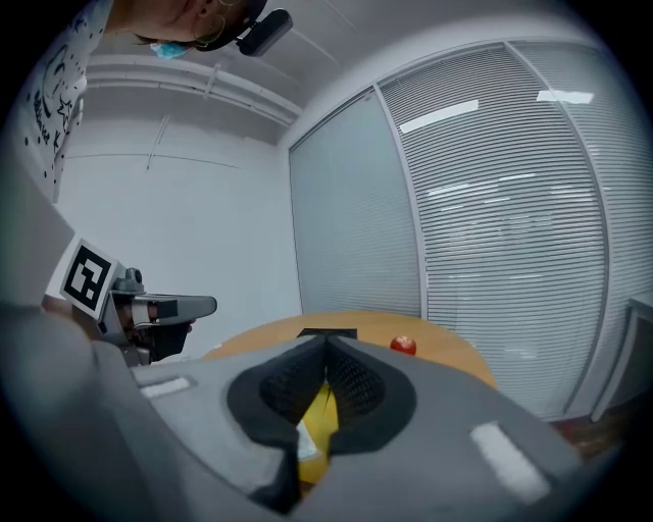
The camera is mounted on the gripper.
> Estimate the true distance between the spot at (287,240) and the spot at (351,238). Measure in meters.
0.782 m
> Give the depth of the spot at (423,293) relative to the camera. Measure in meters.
0.747 m
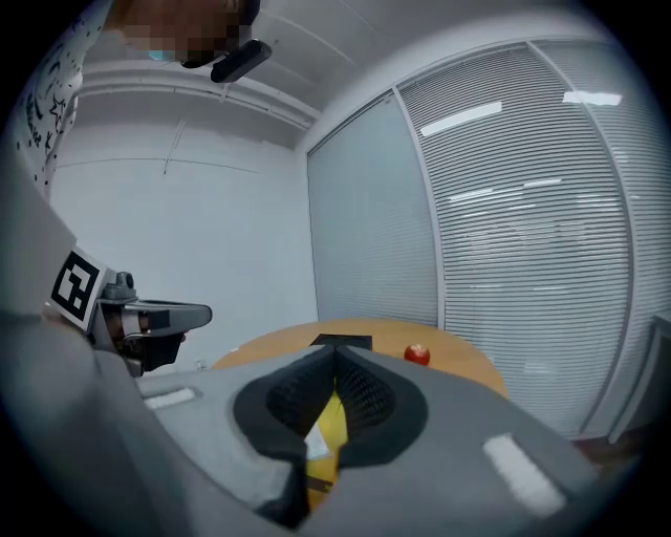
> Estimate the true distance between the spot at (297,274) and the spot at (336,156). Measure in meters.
1.206 m
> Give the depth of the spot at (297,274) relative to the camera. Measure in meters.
1.628 m
